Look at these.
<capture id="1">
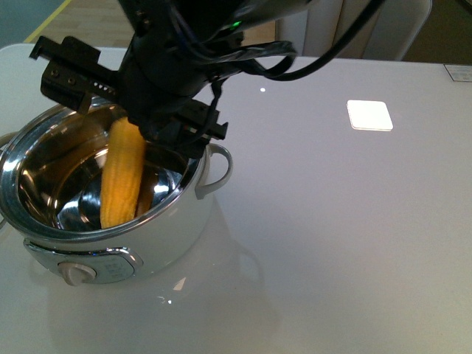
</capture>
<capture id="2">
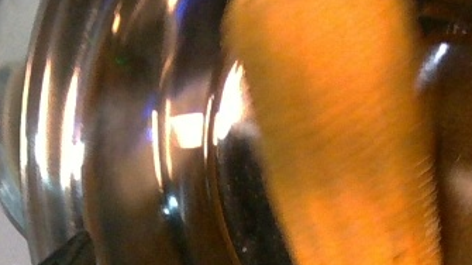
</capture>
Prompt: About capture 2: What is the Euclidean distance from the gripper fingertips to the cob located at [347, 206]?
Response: 5.8 cm

